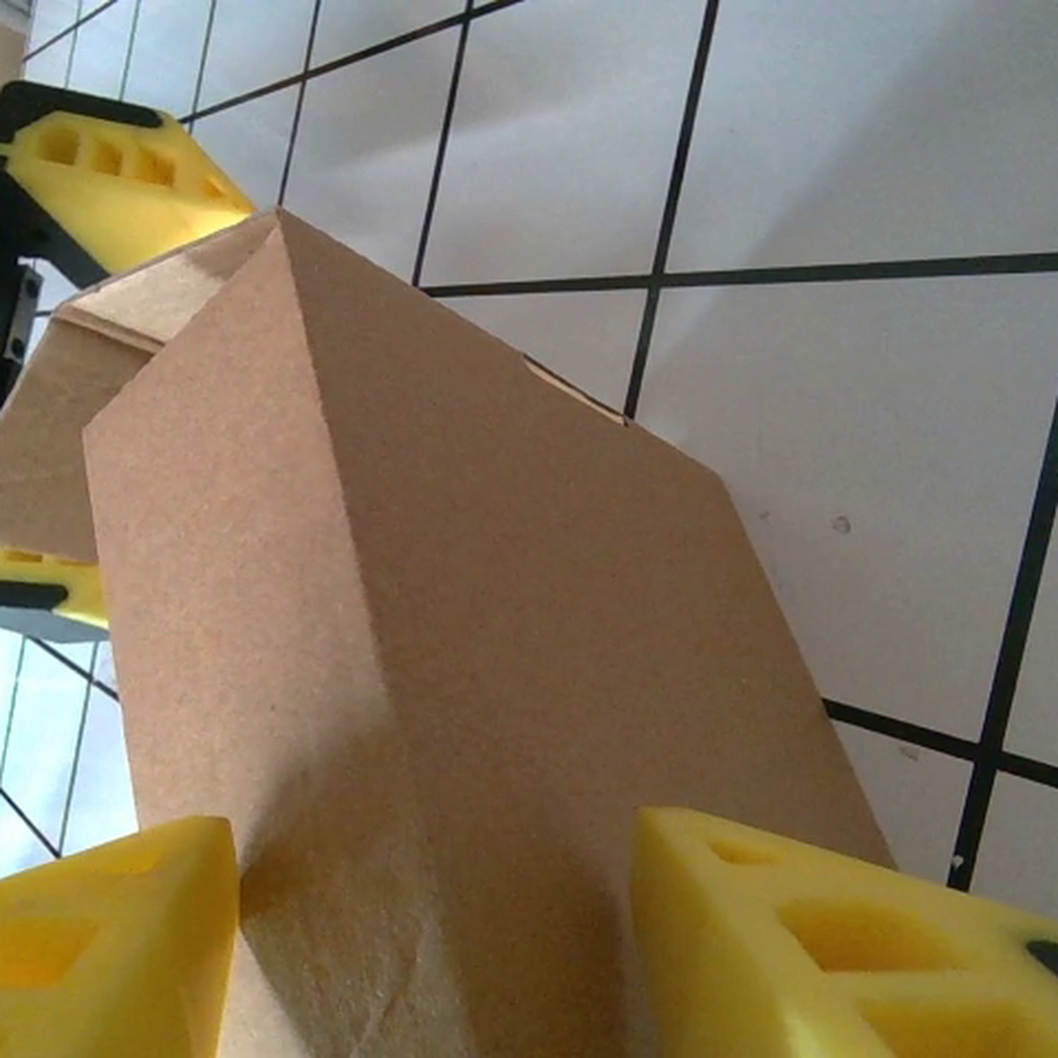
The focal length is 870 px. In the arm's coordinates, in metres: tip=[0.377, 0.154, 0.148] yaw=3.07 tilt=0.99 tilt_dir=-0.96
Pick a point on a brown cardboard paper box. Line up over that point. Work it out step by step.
Brown cardboard paper box: at (444, 618)
Spot straight below the gripper: (430, 859)
Error right in the picture ≈ 0.004 m
Error up in the picture ≈ 0.025 m
Picture right, in the arm's axes = (cos(yaw), sin(yaw)) = (cos(3.07), sin(3.07)) = (-0.997, 0.072)
Picture up, in the arm's axes = (-sin(yaw), cos(yaw)) = (-0.072, -0.997)
Move = error right × picture right + error up × picture up = 0.004 × (-0.997, 0.072) + 0.025 × (-0.072, -0.997) = (-0.006, -0.025) m
New position = tip + move = (0.377, 0.154) + (-0.006, -0.025) = (0.371, 0.129) m
Length of the move = √((-0.006)² + (-0.025)²) = 0.026 m
Already lined up (within 0.02 m)? 0.026 ≥ 0.02, so no
